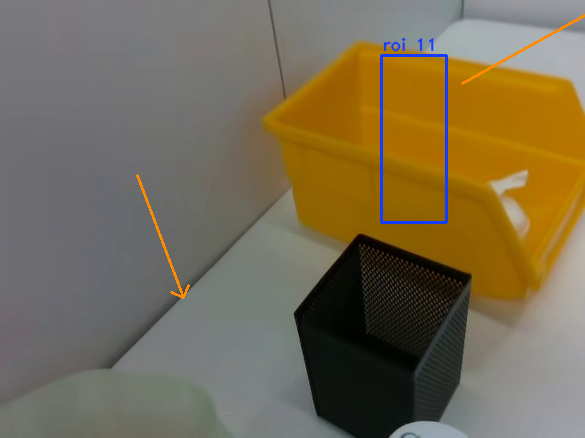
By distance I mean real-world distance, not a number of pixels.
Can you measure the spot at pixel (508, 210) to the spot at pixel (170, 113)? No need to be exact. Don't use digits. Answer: twenty-six centimetres
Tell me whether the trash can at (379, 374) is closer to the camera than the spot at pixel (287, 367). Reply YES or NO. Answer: YES
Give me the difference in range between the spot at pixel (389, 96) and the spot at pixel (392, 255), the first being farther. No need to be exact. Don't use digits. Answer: eighteen centimetres
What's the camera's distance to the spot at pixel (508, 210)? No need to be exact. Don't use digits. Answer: forty-three centimetres
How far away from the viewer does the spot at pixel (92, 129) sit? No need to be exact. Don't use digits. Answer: thirty-five centimetres
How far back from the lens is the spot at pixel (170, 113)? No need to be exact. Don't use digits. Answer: forty centimetres
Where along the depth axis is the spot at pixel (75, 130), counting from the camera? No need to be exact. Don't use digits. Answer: thirty-four centimetres
